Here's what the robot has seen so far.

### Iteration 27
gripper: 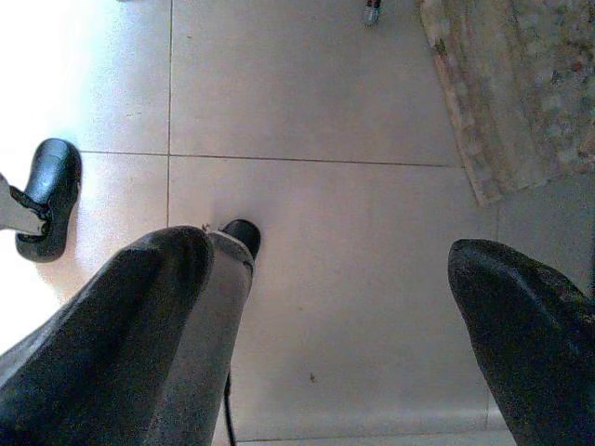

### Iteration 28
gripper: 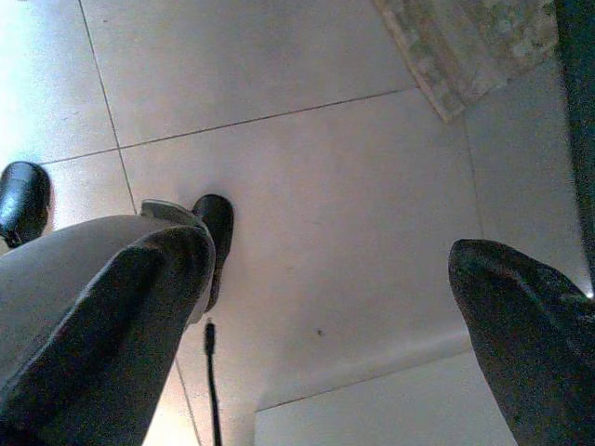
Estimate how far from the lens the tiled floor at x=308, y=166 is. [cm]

Roughly 62.0 cm.

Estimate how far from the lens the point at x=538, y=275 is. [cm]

About 7.0 cm.

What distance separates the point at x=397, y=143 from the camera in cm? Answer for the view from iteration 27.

Somewhere near 63.0 cm.

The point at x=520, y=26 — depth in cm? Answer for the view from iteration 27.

The camera is 63.3 cm from the point at x=520, y=26.

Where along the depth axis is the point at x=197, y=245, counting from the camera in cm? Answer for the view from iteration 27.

Maybe 9.6 cm.

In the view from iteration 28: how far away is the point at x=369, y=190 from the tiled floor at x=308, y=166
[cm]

Roughly 11.1 cm.

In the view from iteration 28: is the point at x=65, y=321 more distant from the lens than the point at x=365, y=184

No

